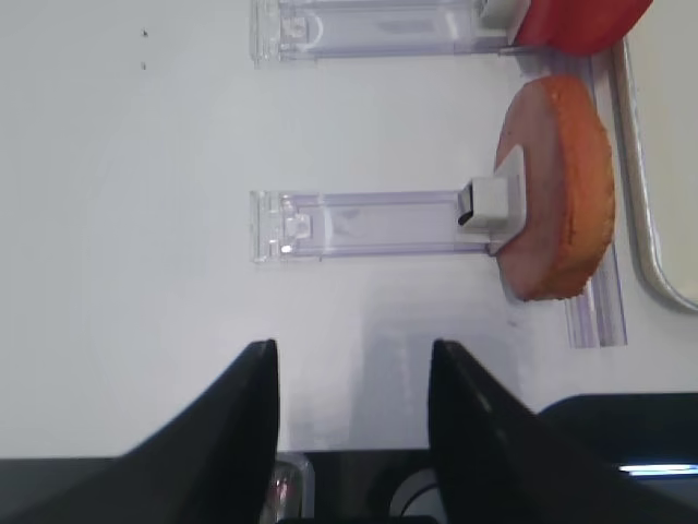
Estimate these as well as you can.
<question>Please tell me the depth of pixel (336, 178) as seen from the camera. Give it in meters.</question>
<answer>0.290m</answer>
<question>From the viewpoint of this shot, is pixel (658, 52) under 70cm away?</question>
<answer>yes</answer>
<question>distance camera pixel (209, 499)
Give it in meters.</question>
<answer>0.068m</answer>
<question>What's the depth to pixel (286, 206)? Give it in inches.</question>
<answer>11.3in</answer>
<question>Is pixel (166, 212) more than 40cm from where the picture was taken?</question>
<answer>no</answer>
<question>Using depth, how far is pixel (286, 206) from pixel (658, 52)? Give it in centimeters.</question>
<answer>22.6cm</answer>
